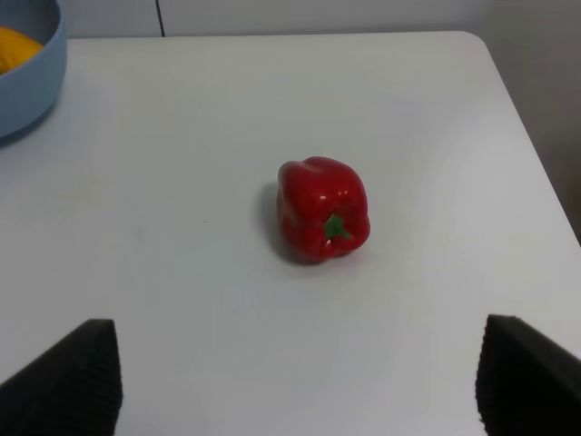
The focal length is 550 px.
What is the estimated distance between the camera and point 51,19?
1.785 ft

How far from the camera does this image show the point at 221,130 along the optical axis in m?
0.573

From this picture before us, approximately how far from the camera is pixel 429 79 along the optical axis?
627mm

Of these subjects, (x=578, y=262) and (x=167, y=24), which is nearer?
(x=578, y=262)

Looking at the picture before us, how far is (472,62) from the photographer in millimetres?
646

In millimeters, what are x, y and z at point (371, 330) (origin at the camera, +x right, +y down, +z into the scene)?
(65, 84, 424)

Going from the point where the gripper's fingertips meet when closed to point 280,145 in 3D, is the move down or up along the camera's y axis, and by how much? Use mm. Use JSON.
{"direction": "up", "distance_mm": 108}

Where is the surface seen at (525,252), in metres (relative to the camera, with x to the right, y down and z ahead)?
(0.202, 0.027, 0.470)

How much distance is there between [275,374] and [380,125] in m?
0.296

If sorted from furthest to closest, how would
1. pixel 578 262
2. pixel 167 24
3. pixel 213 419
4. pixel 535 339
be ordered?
pixel 167 24 → pixel 578 262 → pixel 213 419 → pixel 535 339

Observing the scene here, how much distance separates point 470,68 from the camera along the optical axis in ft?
2.095

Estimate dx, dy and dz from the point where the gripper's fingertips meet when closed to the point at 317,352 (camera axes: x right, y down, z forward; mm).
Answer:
(17, 68, 292)

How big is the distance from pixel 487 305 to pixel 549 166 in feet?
1.983

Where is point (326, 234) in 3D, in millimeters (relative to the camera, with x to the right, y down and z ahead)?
(31, 11, 442)

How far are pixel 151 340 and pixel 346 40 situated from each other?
44.4 cm

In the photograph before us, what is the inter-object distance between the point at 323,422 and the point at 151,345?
14.1 centimetres

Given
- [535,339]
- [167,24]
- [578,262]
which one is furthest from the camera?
[167,24]

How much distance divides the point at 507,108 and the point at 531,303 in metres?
0.246

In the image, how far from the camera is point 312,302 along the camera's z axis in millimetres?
441

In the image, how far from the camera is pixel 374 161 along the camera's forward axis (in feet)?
1.783

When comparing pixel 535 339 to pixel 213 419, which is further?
pixel 213 419

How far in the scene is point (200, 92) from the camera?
24.16 inches

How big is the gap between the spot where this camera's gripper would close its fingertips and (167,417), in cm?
29.6

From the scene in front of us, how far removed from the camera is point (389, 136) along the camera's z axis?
56.7cm

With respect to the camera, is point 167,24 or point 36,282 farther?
point 167,24

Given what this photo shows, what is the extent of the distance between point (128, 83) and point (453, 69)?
0.373 meters

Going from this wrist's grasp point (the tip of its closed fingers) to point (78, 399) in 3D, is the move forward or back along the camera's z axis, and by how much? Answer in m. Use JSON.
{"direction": "back", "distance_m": 0.023}
